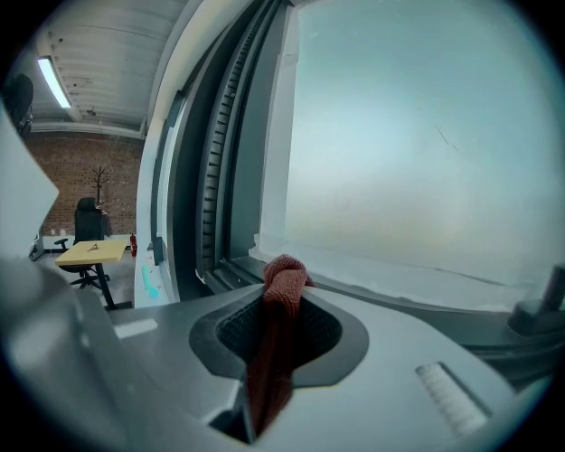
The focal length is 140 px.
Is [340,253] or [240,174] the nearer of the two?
[340,253]

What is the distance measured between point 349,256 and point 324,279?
0.04m

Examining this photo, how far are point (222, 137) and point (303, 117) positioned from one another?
112mm

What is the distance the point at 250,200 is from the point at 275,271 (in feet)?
0.41

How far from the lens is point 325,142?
140 millimetres

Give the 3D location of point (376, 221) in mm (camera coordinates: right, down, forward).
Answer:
(90, -3, 115)

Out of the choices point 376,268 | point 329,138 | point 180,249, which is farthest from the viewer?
point 180,249

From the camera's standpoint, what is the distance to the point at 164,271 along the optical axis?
1166 mm

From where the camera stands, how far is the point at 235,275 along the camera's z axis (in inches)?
6.09

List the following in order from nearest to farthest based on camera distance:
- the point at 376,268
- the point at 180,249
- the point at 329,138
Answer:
the point at 376,268 → the point at 329,138 → the point at 180,249

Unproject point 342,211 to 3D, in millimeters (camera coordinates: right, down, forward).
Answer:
(63, -15, 136)

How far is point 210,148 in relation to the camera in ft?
0.47

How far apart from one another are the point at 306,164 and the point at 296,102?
10.7cm

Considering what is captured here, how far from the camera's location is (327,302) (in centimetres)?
7.7

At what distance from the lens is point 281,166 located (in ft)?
0.60

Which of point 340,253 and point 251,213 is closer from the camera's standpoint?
point 340,253

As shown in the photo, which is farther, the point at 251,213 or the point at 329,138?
the point at 251,213

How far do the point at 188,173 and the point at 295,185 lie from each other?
0.14 m

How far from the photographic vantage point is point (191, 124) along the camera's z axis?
140mm

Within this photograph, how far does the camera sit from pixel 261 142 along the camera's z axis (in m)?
0.19

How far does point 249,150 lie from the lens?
173 millimetres

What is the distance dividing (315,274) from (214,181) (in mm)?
169

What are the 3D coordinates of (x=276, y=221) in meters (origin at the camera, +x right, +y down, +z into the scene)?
(-0.009, -0.007, 0.193)
